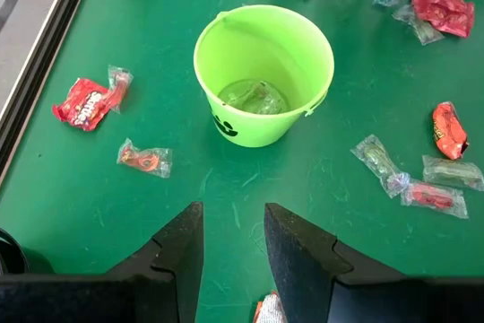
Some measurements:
For the orange-red wrapper at (450, 135) versus the green cup at (261, 43) in the camera frame, the vertical direction is down.
Left/right direction to push the green cup at (261, 43) to the orange-red wrapper at (450, 135): right.
